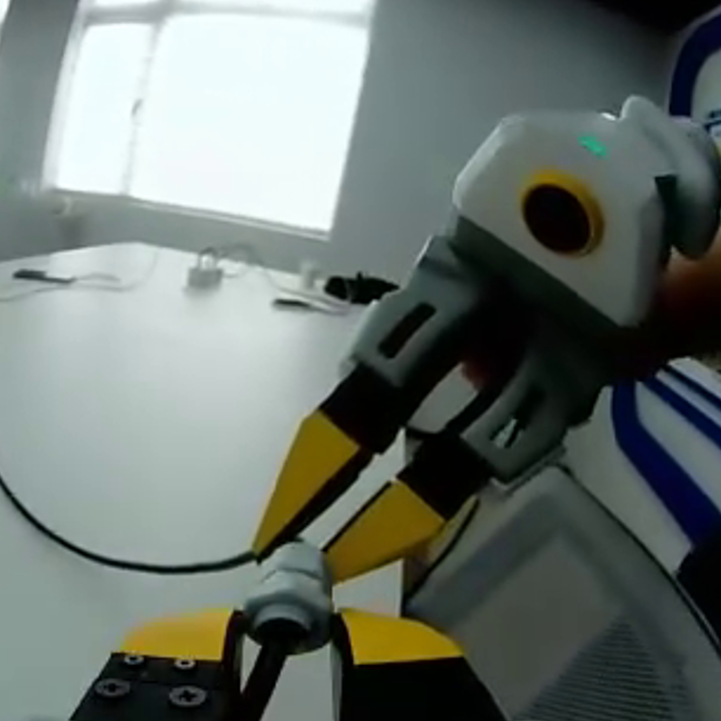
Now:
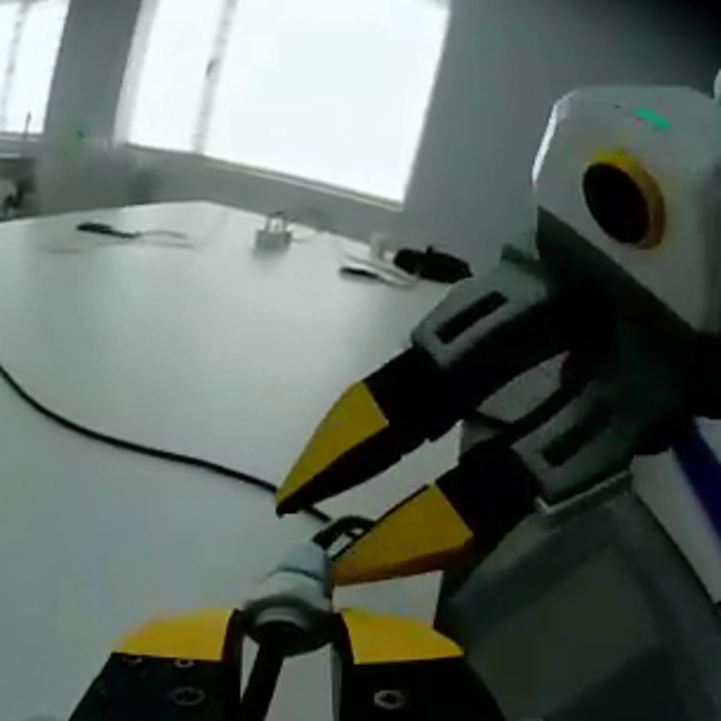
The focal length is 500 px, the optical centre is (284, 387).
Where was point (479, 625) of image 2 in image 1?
[448, 615]
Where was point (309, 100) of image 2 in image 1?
[234, 135]
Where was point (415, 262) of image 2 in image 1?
[346, 289]
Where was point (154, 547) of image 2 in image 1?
[122, 581]
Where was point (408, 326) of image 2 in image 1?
[345, 347]
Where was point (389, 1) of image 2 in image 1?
[310, 31]
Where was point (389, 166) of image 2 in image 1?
[311, 195]
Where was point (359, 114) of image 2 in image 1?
[283, 146]
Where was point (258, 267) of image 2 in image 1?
[192, 304]
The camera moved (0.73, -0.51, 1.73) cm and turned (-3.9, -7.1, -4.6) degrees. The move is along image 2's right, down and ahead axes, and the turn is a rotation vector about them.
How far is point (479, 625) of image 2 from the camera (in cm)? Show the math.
Match in image 1: (448, 615)
Lens distortion: too large to triangulate
Depth by eye ≈ 32.0 cm
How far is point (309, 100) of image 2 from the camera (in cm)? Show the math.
Match in image 1: (234, 135)
Lens distortion: too large to triangulate
Depth by eye ≈ 227.7 cm
